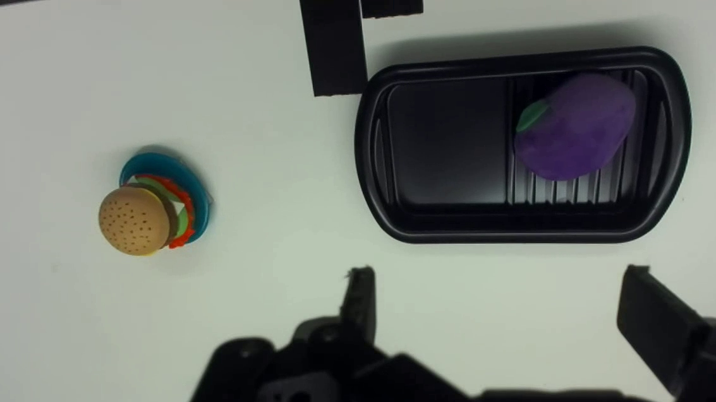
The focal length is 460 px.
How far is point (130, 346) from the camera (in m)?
0.58
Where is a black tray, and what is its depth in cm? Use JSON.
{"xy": [442, 237], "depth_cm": 41.8}
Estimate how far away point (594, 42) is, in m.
0.36
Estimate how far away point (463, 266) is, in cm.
46.1
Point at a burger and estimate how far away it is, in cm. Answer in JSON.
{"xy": [141, 218], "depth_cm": 42.6}
